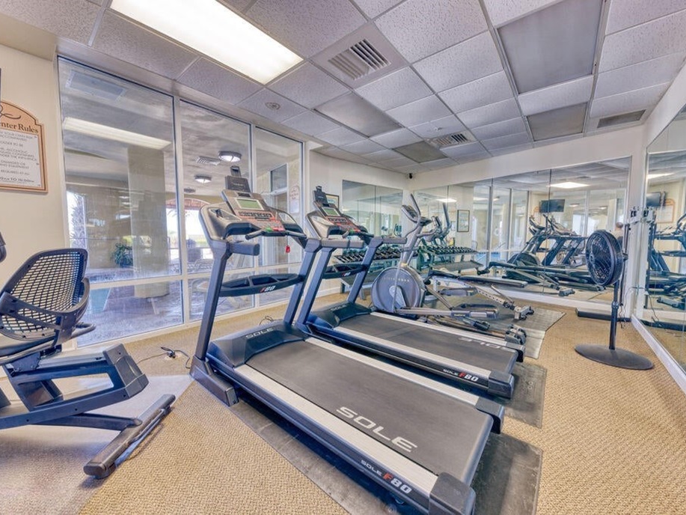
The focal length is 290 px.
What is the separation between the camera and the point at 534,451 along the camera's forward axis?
1.72 metres

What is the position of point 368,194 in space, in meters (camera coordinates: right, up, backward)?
(0.59, 1.52, -7.00)

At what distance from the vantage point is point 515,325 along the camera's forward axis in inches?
156

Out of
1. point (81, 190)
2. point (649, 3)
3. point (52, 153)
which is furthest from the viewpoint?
point (81, 190)

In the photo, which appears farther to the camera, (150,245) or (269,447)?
(150,245)

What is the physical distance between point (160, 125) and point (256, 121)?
1.33 metres

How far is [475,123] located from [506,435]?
13.2 ft

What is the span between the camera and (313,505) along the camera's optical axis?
4.43 ft

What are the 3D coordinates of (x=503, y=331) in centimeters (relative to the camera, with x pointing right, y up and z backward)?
(184, -86, -341)

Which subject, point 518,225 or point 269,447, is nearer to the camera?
point 269,447

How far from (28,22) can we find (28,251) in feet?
5.92

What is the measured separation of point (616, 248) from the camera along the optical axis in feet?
8.97

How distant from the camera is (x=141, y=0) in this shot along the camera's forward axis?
198 cm

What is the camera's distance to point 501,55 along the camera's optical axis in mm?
2707

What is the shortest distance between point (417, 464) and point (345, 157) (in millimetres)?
5620

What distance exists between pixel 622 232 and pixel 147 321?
7.20 metres

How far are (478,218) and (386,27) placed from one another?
542 centimetres

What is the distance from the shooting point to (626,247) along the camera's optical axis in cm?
329

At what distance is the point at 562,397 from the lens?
229 cm

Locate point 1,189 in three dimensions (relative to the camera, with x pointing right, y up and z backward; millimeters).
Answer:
(-2875, 577, -2307)

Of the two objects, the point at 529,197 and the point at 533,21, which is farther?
the point at 529,197

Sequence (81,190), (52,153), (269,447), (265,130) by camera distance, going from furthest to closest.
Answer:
1. (265,130)
2. (81,190)
3. (52,153)
4. (269,447)

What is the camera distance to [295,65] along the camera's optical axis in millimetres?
2821
